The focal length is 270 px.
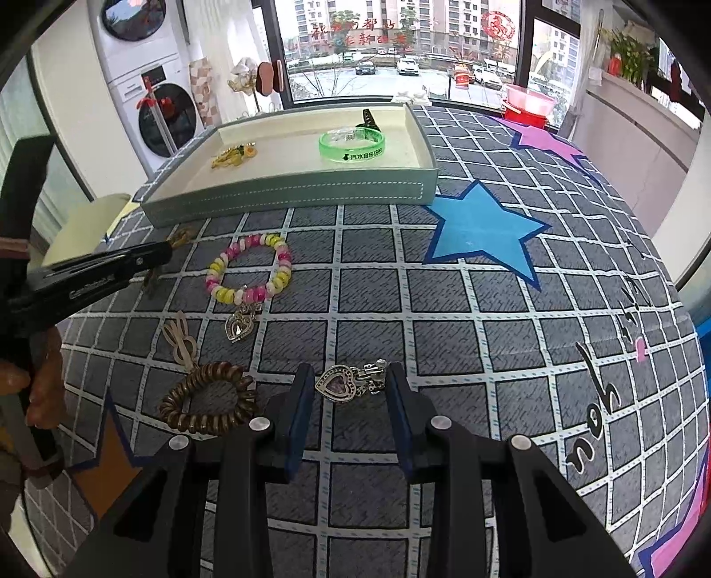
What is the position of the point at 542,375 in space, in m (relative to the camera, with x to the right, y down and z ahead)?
(0.112, 0.042, 0.125)

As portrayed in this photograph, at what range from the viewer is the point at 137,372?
0.146 m

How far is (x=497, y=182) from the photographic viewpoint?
23.2 cm

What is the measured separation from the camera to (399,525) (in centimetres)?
9.4

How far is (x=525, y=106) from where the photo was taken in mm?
1090

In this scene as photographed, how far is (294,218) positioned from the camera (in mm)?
214

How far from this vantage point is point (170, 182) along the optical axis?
253 millimetres

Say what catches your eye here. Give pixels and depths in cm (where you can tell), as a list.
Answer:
- silver heart earring [345,383]: 13.0 cm
- brown spiral hair tie [209,398]
- bead bracelet [249,271]
- grey checked cloth [445,311]: 15.5 cm
- beige looped clip [180,340]: 15.4 cm

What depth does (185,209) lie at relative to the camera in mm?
219

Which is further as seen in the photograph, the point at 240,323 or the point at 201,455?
the point at 240,323

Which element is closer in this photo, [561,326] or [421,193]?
[561,326]

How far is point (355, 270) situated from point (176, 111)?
180.0 cm

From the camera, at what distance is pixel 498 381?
0.128 meters

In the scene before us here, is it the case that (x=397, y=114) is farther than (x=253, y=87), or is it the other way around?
(x=253, y=87)

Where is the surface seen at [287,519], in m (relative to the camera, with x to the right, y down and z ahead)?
(-0.029, 0.103, 0.099)

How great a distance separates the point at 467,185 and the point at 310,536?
29.3 cm

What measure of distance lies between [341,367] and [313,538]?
9.0cm

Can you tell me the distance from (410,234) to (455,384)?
4.41 inches
